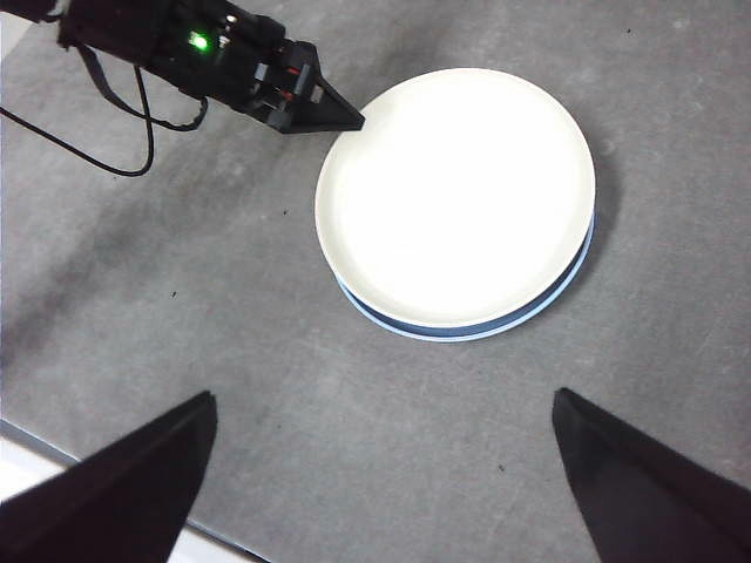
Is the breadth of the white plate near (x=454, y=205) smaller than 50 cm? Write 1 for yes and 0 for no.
1
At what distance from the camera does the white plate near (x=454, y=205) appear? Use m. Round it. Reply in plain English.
Measured from the camera, the white plate near (x=454, y=205) is 0.41 m away.
